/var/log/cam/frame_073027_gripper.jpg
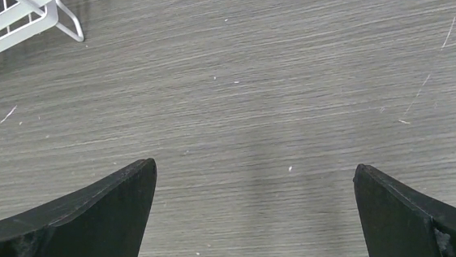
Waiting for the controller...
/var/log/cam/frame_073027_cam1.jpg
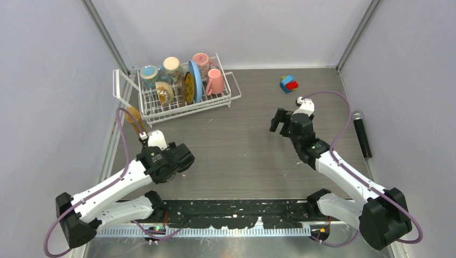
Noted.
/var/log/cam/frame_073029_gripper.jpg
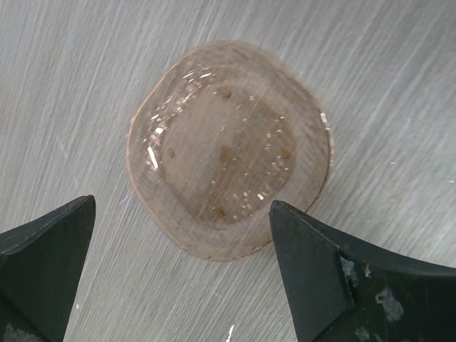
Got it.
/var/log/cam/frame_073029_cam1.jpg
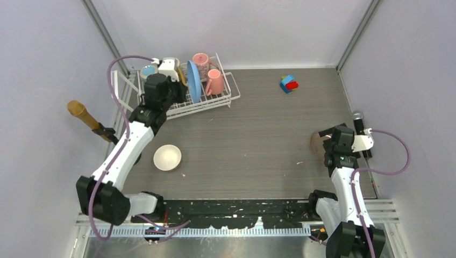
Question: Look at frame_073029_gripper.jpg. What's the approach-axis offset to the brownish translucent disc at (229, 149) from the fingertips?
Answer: 79 mm.

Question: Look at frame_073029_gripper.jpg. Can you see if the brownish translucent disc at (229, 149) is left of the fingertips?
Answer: No.

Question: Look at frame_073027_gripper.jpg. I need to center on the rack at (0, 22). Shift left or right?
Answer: Left.

